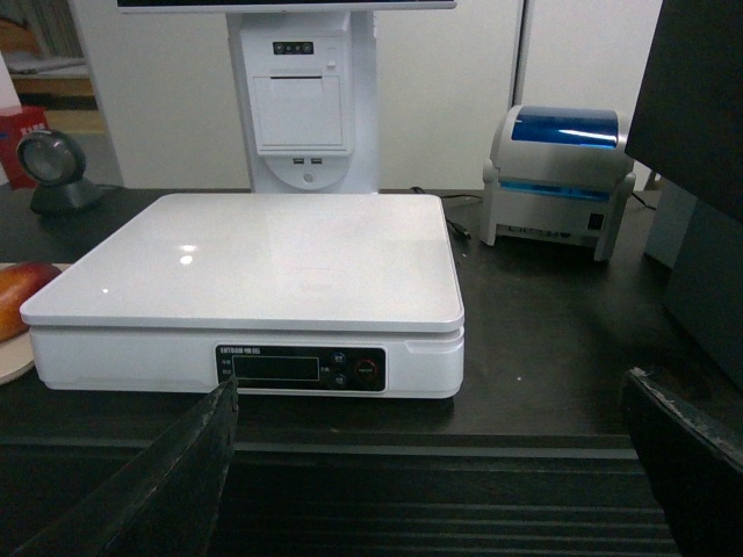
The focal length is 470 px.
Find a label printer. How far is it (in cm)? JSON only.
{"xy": [560, 175], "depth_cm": 58.4}
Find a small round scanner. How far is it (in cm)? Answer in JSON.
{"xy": [51, 168], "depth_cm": 76.7}
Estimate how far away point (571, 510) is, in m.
0.408
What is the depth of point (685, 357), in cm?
44.9
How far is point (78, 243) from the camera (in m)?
0.694
